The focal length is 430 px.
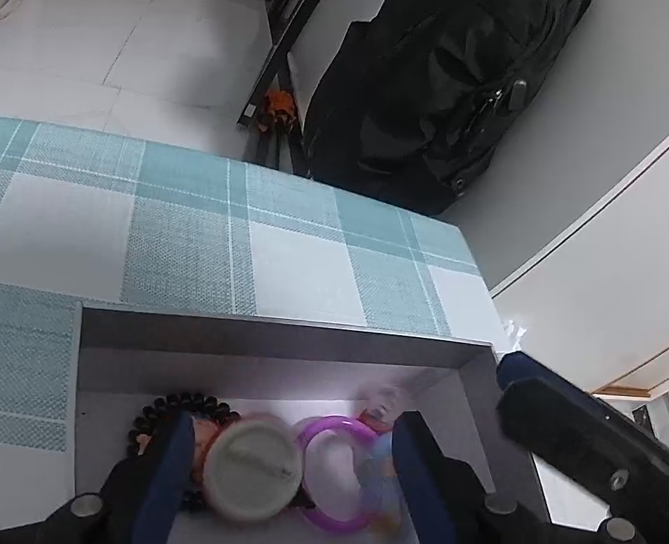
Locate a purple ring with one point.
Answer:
(338, 479)

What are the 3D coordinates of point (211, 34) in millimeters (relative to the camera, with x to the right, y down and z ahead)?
(-434, -910, 1412)

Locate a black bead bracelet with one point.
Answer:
(166, 409)

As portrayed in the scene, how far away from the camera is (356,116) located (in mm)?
497

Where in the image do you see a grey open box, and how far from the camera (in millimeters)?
(278,339), 150 millimeters

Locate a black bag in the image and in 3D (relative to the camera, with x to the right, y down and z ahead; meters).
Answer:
(439, 69), at (0.113, -0.213, 0.410)

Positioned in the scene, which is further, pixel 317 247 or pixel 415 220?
pixel 415 220

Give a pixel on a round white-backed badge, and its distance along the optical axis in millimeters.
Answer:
(253,472), 142 millimeters

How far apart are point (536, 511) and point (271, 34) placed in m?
1.970

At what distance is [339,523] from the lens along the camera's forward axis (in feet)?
0.525

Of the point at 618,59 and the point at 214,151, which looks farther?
the point at 214,151

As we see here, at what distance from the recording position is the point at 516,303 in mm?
528

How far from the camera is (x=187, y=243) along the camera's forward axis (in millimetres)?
223

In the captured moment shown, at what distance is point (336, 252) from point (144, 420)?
0.559 feet

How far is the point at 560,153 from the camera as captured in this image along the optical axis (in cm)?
43.2

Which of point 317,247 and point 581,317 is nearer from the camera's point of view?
point 317,247

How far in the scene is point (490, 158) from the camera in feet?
1.623

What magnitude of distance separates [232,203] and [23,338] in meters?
0.151

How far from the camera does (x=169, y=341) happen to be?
0.436 ft

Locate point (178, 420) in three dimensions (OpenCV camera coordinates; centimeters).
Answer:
(-4.0, 3.8, 10.1)

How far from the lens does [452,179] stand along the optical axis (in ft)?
1.536

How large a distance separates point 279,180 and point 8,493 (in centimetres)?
25.2
